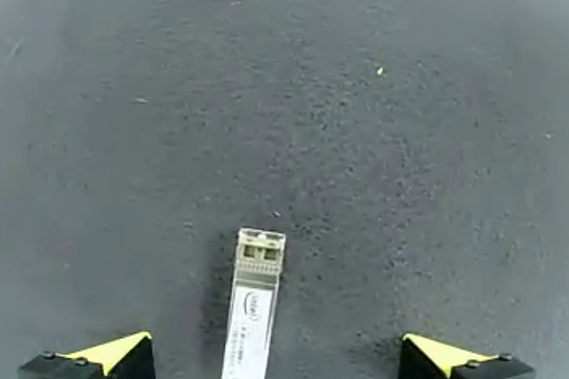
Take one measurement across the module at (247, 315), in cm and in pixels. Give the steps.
Real size ≈ 1.4 cm
Endpoints: (229, 313), (272, 318)
Size in pixels = √((272 − 229)² + (318 − 313)²) = 43 px
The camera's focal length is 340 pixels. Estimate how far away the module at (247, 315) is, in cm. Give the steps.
Distance from the camera = focal length × real size / size in pixels = 340 × 1.4 / 43 = 11.1 cm
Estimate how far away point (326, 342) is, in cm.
10.8
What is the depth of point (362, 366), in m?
0.11
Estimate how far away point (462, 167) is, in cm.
10.8
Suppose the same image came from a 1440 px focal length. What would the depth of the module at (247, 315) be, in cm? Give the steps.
Distance from the camera = focal length × real size / size in pixels = 1440 × 1.4 / 43 = 46.9 cm
